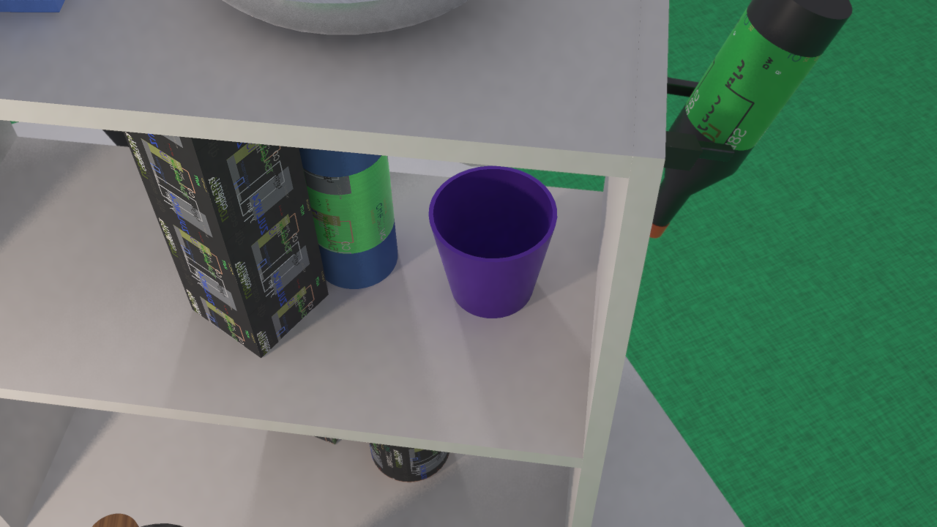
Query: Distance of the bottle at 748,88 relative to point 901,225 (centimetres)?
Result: 153.4
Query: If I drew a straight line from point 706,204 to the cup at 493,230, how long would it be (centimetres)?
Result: 164.9
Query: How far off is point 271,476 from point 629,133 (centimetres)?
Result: 60.1
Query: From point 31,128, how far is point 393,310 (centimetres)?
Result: 74.0
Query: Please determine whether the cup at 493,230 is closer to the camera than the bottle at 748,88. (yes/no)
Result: yes
